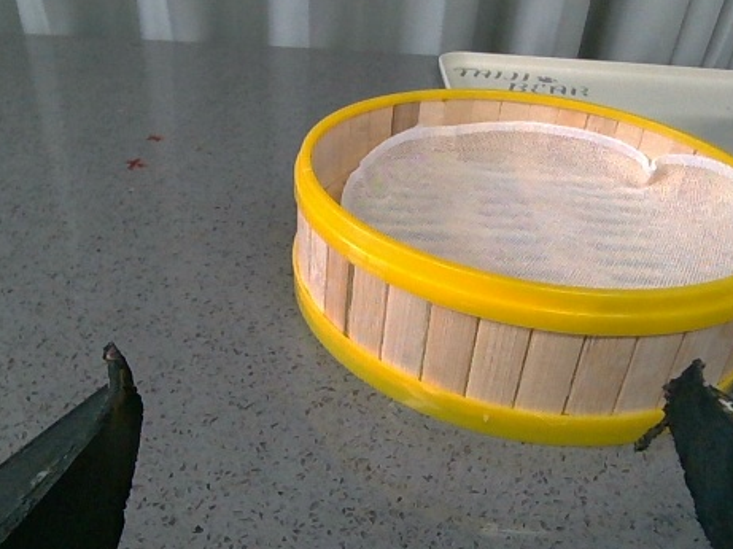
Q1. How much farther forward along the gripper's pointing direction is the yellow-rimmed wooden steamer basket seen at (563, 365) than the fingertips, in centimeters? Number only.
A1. 9.1

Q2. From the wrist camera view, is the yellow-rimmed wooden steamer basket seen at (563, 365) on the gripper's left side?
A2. no

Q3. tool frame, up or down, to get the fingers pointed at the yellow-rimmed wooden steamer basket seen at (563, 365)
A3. down

